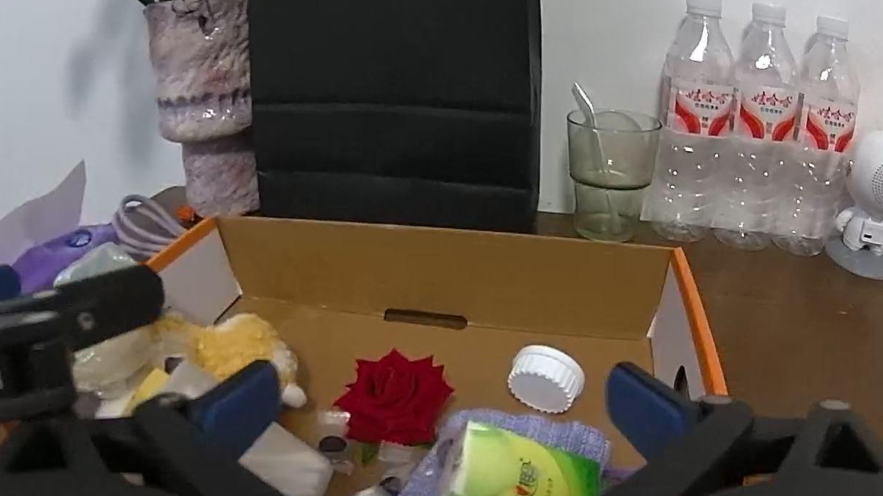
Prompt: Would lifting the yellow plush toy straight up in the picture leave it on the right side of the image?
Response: no

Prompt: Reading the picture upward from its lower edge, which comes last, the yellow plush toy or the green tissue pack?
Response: the yellow plush toy

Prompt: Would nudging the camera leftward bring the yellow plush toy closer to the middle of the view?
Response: yes

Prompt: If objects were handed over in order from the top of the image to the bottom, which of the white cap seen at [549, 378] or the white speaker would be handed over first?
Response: the white speaker

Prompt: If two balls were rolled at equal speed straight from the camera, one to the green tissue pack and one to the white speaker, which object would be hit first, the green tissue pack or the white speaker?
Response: the green tissue pack

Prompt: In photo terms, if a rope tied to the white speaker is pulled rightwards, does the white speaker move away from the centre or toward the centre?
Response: away from the centre

